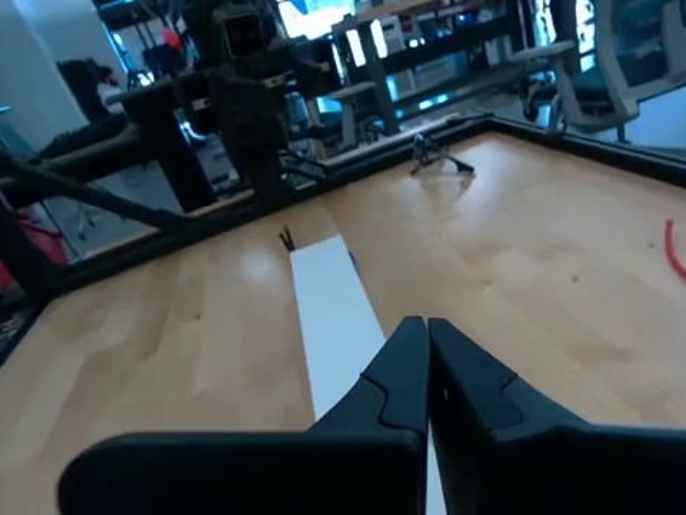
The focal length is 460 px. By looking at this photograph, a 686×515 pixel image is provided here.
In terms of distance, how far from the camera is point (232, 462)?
3.5 centimetres

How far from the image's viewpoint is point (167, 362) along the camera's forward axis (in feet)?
1.458

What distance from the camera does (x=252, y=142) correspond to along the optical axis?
53.1cm

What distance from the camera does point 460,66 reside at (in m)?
2.448

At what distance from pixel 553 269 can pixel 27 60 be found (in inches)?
163.53

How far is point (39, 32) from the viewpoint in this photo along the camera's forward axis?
135.65 inches

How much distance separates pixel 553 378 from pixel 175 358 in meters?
0.338

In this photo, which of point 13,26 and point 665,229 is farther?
point 13,26

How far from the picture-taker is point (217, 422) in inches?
13.10

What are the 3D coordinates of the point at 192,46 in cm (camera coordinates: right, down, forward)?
(-17.0, -23.9, 53.5)

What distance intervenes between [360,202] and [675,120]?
7.439 ft

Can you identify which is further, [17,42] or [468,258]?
[17,42]

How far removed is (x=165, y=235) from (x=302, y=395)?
1.614 feet

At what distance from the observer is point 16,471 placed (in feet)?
1.208

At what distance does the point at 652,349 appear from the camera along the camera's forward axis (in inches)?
9.46

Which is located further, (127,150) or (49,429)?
(127,150)

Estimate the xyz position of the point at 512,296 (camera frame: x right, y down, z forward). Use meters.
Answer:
(0.129, 0.030, 0.343)

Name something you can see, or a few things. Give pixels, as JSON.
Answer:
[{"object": "white duct", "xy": [329, 309]}]
